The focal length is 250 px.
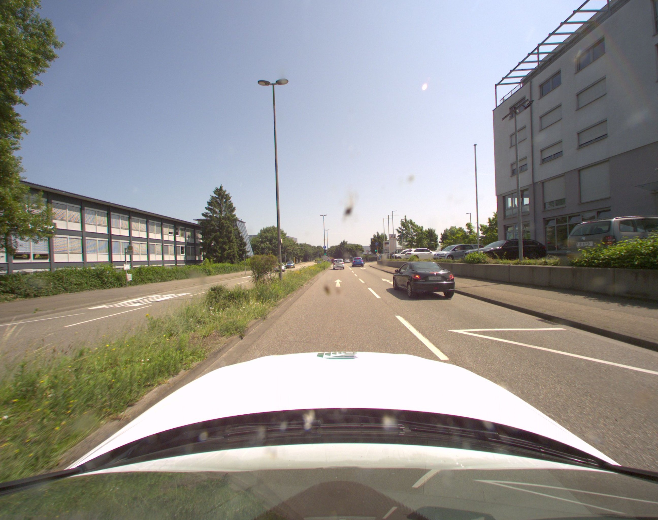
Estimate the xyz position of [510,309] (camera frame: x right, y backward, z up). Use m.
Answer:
(5.20, -7.23, -1.47)

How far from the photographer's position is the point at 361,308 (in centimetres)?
758

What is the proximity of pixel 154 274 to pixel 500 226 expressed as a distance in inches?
1391

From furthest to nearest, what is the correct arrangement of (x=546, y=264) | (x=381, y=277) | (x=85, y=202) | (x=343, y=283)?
(x=85, y=202)
(x=381, y=277)
(x=343, y=283)
(x=546, y=264)

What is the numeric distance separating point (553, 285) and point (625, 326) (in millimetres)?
5197

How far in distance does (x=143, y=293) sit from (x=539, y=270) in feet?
66.7

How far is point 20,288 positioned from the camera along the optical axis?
12.7m

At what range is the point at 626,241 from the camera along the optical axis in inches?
287

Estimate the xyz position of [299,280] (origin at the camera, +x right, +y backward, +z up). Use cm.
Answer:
(-169, -1232, -111)

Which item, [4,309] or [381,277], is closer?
[4,309]

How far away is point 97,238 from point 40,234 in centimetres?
2200

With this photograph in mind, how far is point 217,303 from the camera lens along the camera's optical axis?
6.62 metres

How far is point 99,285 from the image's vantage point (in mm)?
16888

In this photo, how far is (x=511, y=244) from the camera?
51.8 feet

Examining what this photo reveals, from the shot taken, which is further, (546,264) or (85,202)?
(85,202)

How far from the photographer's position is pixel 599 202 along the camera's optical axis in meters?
17.9

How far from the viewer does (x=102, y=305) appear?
11.1 meters

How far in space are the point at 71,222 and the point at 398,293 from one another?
36.7 m

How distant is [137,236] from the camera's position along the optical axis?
36.6m

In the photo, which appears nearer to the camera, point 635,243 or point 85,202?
point 635,243

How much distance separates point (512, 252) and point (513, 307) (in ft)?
33.3

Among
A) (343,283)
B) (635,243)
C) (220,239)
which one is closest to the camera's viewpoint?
(635,243)

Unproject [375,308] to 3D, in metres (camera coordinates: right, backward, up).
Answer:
(1.29, -7.53, -1.50)
